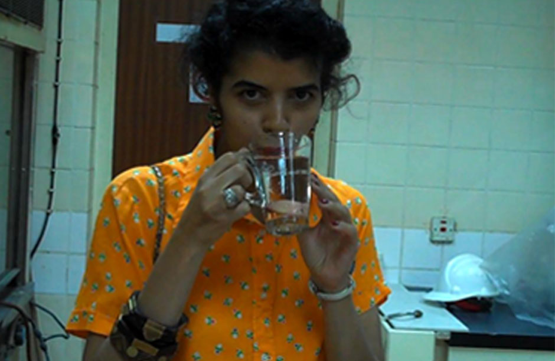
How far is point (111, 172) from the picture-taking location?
2.30 m

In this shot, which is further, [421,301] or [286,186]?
[421,301]

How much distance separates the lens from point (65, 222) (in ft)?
7.18

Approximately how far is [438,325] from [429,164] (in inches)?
26.7

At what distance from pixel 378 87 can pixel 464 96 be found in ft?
1.04

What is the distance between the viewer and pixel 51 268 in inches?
86.7

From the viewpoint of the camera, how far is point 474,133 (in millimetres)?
2260

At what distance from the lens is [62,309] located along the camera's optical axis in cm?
221

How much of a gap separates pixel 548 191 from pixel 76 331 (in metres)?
1.92

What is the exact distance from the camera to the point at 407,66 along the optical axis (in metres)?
2.23

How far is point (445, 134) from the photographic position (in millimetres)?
2256

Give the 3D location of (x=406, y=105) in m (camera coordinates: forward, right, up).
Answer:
(2.24, 0.47, 0.27)

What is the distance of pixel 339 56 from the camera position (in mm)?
997

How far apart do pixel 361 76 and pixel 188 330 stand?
5.01 ft

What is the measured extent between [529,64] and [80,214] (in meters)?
1.71

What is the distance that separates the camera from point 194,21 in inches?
45.0

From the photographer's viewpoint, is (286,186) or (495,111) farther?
(495,111)

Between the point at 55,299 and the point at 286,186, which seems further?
the point at 55,299

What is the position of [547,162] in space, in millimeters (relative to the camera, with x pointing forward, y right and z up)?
(2273, 995, 66)

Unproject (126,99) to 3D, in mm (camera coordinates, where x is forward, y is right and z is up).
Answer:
(2281, -560, 298)

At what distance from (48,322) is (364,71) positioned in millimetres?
1450
